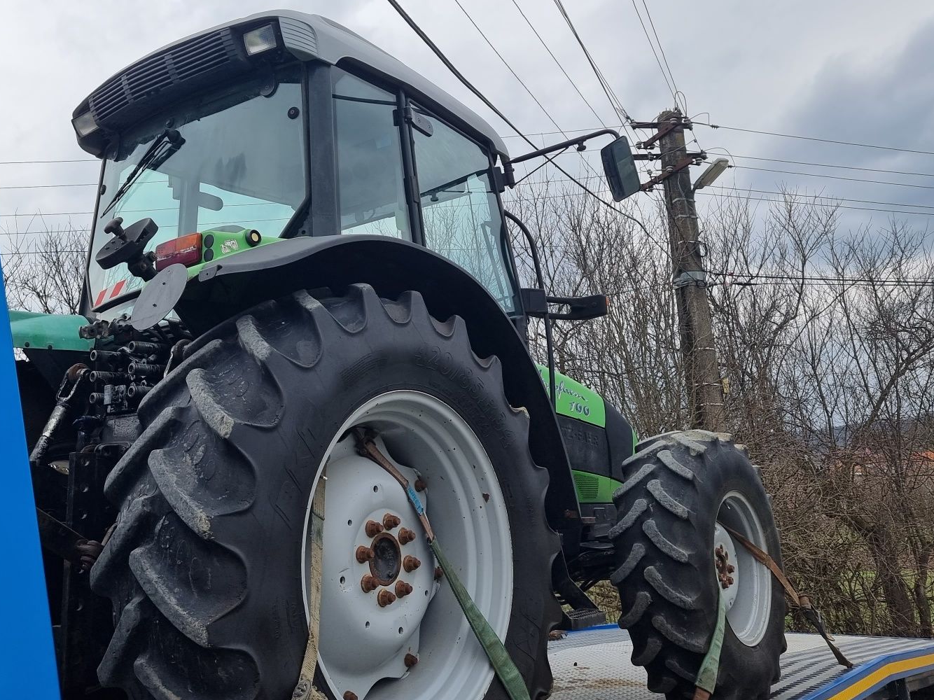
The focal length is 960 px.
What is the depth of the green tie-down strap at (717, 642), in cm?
351.6
